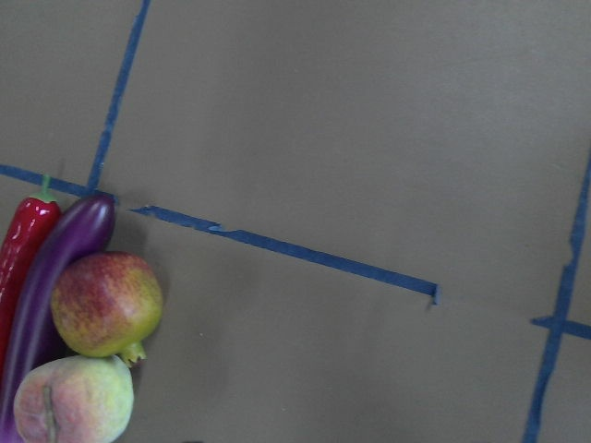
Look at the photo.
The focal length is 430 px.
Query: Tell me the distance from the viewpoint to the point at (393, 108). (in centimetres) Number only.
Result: 35.5
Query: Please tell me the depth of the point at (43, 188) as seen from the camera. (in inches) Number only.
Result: 15.5
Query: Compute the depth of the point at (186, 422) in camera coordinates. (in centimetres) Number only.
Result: 35.8
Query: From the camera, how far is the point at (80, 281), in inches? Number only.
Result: 12.8
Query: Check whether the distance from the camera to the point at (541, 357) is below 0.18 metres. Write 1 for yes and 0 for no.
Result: 0
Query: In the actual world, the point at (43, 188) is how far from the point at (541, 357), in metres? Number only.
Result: 0.445
